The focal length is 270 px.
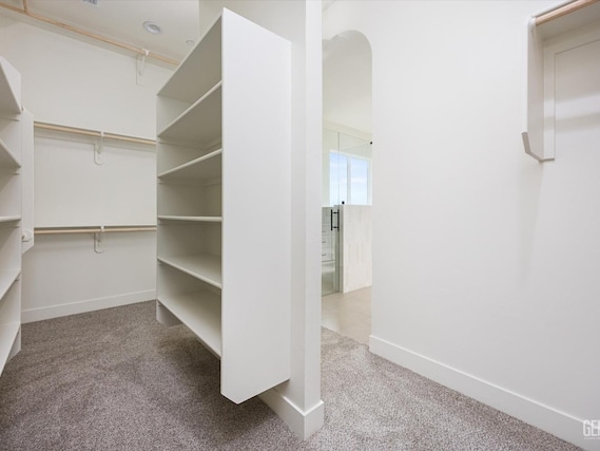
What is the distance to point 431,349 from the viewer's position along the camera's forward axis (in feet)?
5.72

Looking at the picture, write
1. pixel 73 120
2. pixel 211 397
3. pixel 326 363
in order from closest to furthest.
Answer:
pixel 211 397 → pixel 326 363 → pixel 73 120

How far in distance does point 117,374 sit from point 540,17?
2866mm

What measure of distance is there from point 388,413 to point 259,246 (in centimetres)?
110

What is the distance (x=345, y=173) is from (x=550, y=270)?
3325 mm

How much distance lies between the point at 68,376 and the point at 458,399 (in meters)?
2.37

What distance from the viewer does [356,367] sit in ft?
6.03

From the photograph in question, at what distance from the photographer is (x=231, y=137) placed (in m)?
1.08

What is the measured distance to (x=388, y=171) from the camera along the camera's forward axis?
197 centimetres

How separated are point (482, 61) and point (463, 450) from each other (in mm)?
1935

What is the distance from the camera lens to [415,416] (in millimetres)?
1389

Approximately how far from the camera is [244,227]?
113 centimetres

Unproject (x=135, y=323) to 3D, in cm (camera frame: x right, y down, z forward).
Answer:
(-157, 93, 245)

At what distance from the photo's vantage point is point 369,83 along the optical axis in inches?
136

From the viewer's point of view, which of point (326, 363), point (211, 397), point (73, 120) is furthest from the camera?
point (73, 120)

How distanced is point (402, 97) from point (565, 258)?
1305 mm

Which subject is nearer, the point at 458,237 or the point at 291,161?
the point at 291,161

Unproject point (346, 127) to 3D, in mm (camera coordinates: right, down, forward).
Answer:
(808, -1743, 4763)

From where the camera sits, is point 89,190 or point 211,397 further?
point 89,190

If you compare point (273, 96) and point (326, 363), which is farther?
point (326, 363)

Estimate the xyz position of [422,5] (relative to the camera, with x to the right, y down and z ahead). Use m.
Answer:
(0.78, -1.41, 1.75)

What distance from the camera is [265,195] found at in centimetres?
120

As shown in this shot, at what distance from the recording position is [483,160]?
1.53 m
